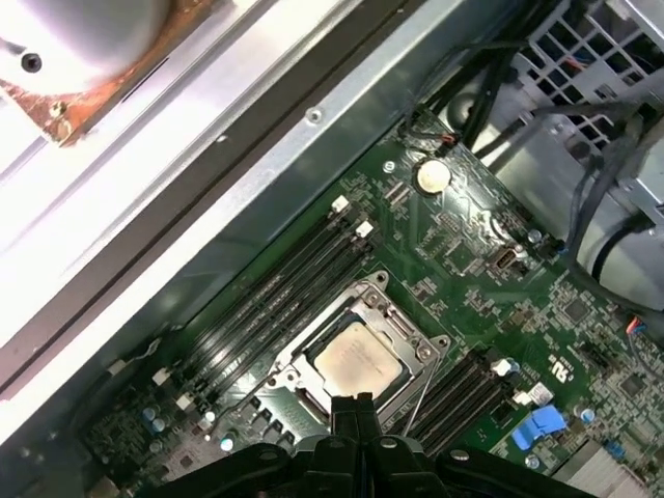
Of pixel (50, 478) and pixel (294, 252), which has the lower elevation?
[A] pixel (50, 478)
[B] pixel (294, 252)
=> B
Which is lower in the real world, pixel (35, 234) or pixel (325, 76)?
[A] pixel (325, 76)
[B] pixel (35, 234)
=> B
